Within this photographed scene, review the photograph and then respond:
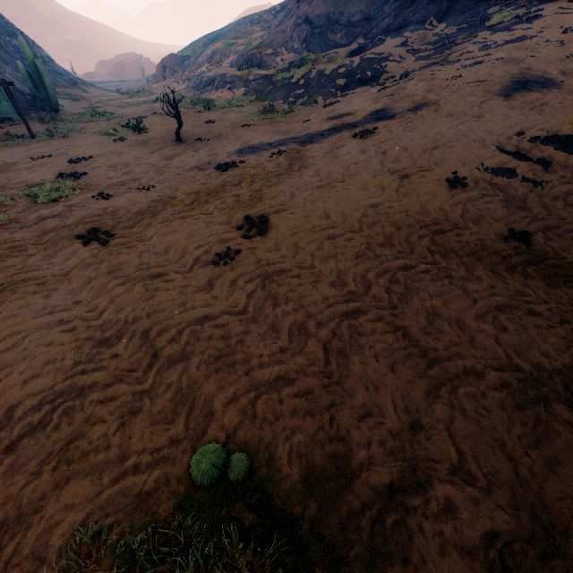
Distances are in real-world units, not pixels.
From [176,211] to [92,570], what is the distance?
18.7 ft

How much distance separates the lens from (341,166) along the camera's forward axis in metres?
7.31

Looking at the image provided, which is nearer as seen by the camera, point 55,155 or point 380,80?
point 55,155

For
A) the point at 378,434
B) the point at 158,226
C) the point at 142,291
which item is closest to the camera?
the point at 378,434

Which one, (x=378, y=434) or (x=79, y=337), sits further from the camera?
(x=79, y=337)

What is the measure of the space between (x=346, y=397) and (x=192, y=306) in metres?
2.36

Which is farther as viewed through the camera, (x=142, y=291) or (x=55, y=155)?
(x=55, y=155)

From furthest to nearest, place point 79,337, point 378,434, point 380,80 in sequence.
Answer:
point 380,80
point 79,337
point 378,434

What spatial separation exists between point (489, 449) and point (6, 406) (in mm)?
4570

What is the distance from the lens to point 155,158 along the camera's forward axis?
986cm

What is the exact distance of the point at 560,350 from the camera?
3193mm

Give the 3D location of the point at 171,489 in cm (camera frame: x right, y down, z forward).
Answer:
(-92, 162, 229)

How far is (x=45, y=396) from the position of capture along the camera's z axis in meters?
2.97

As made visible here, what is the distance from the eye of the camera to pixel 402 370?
3.06 metres

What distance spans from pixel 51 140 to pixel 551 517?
1863 centimetres

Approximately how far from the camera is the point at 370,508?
7.05ft

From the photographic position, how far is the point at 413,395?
2840 millimetres

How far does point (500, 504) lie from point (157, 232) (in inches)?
238

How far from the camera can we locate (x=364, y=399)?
111 inches

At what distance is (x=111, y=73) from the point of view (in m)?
72.9

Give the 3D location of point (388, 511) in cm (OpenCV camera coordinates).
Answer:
(76, 168, 213)

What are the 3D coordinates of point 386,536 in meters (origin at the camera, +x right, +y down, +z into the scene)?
(0.70, 1.76, 2.01)

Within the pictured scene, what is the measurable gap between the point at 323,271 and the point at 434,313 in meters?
1.66
